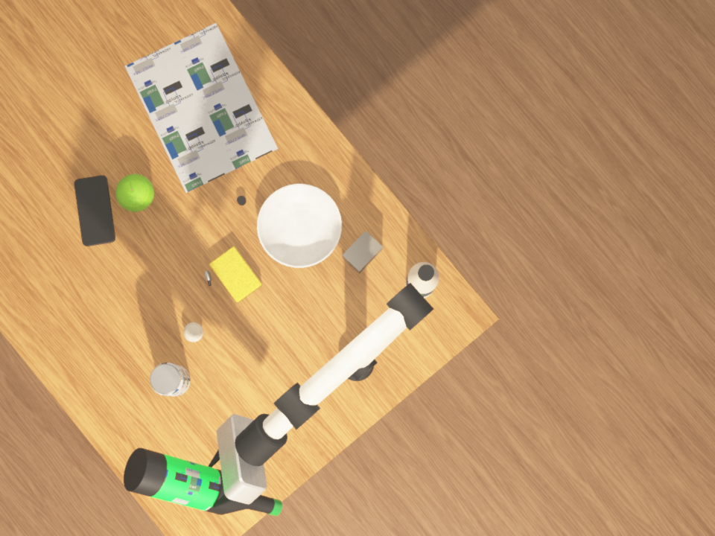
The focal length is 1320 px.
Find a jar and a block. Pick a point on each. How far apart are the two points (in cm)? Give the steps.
Jar: pixel (170, 380), depth ≈ 253.2 cm
Block: pixel (362, 251), depth ≈ 265.2 cm
Offset across the image ≈ 44.4 cm
Depth offset = 265.2 - 253.2 = 12.0 cm
Straight-line distance = √(offset across the image² + depth offset²) = √(44.4² + 12.0²) = 46.0 cm
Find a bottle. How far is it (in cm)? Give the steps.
Position in the image: (423, 278)
Edge pixels: (410, 269), (435, 286)
Apparent span = √((435 - 410)² + (286 - 269)²) = 30 px
Physical span ≈ 5.9 cm
Depth = focal length × physical span / apparent span = 1320 × 5.9 / 30 = 259.6 cm
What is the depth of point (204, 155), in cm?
272.5
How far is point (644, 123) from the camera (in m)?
3.576
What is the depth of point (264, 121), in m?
2.733
